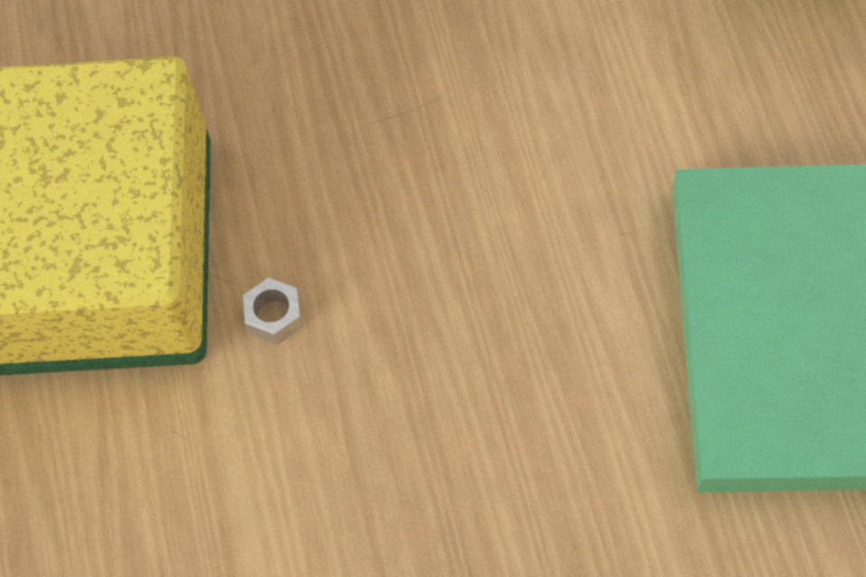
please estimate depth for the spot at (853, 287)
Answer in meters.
0.35
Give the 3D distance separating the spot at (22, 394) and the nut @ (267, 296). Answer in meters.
0.06
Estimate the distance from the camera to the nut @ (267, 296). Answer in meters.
0.36
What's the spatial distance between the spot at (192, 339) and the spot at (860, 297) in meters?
0.15
